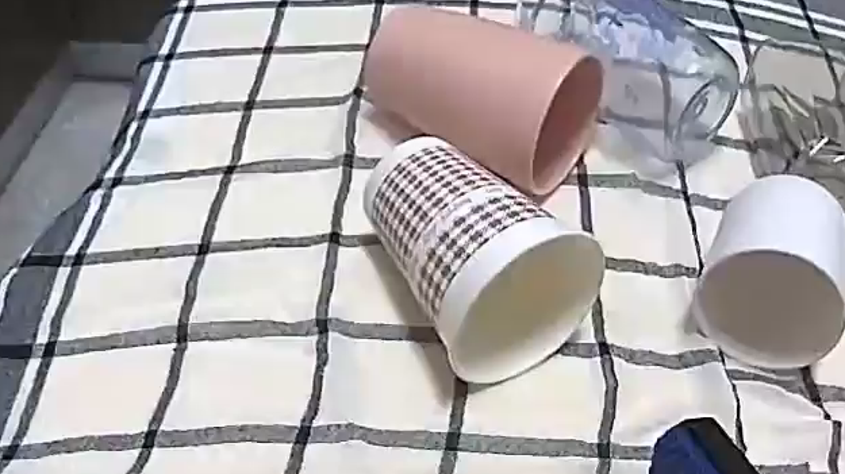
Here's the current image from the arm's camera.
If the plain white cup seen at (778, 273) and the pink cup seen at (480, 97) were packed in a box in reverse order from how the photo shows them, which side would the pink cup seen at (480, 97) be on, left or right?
right
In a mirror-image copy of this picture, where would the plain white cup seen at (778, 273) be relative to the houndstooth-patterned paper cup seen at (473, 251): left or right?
left
